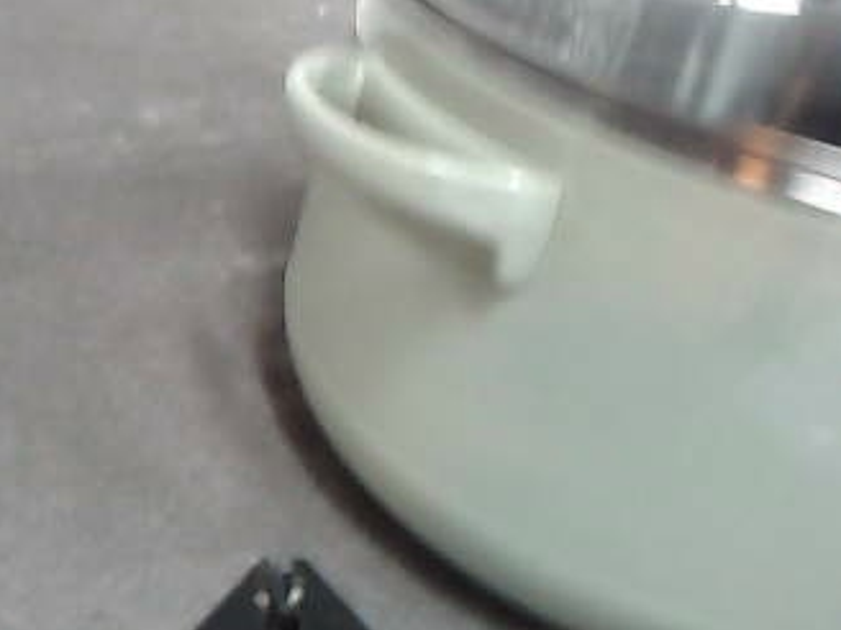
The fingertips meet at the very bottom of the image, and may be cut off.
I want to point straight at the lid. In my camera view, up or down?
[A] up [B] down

[A]

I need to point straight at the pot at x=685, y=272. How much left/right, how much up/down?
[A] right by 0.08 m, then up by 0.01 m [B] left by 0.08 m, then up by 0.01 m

[A]

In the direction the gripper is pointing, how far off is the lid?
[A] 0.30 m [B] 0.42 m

[A]

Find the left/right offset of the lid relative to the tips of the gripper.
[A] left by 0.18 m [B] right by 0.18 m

[B]

